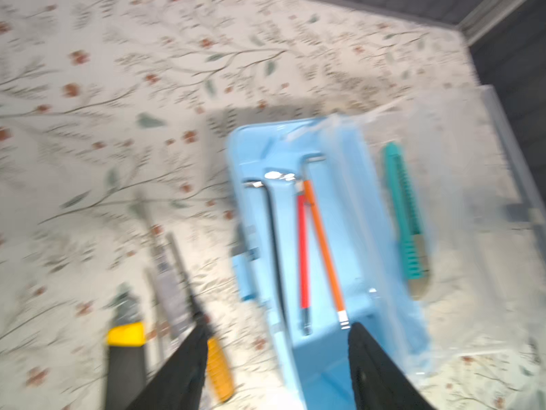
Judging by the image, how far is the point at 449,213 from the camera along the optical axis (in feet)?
1.246

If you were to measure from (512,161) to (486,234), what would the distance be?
21.0 centimetres

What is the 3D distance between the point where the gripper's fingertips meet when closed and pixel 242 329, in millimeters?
177

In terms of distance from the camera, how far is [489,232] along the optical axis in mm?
398

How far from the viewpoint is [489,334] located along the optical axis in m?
0.347

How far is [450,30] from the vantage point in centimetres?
50.5

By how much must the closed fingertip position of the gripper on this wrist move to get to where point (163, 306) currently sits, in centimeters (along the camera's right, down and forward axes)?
(-10.8, 4.2, 13.3)

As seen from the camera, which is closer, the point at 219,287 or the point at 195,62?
the point at 219,287

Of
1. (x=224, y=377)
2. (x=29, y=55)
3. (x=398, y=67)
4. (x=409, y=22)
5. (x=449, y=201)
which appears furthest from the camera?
(x=409, y=22)

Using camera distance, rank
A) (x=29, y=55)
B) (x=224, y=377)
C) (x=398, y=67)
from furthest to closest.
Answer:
(x=398, y=67) > (x=29, y=55) > (x=224, y=377)

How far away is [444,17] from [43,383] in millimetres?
869

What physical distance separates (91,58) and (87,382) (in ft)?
1.023

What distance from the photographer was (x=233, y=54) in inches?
12.75

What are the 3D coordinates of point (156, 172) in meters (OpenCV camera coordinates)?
(-0.130, -0.034, 0.261)

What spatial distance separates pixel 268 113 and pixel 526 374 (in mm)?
549

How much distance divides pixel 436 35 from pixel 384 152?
0.421 metres

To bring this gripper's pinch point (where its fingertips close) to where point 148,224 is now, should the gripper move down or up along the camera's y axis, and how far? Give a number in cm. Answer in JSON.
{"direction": "up", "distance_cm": 3.1}

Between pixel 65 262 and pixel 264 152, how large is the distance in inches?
8.79

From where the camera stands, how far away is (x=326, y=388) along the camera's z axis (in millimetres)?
236

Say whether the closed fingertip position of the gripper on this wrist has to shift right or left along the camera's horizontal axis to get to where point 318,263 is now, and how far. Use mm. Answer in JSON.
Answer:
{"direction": "right", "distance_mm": 57}

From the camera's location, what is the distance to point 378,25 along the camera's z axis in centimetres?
43.3

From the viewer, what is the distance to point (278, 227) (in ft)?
0.934

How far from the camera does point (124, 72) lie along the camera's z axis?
0.901 feet

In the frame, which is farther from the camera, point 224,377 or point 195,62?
point 195,62

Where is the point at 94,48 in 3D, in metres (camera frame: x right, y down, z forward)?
(-0.207, -0.169, 0.270)

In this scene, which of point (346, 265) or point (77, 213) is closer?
point (77, 213)

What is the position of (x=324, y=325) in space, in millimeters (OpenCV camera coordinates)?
(63, 135, 275)
